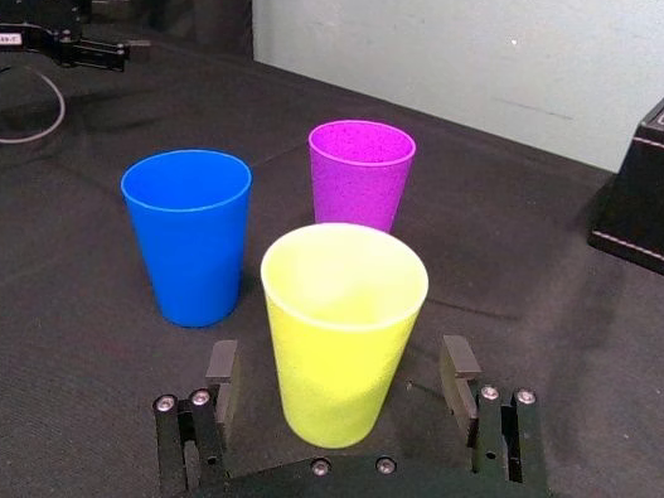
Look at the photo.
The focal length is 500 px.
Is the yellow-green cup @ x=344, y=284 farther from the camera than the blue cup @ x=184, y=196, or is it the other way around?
The blue cup lies farther out.
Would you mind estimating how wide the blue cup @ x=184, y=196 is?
The blue cup @ x=184, y=196: about 52 millimetres.
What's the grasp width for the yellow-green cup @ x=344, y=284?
Best guess: 54 millimetres.
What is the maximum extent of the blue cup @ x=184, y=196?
Approximately 95 millimetres.
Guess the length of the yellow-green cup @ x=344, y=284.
It comes to about 92 millimetres.
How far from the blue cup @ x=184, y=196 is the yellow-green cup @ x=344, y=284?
The distance is about 111 millimetres.
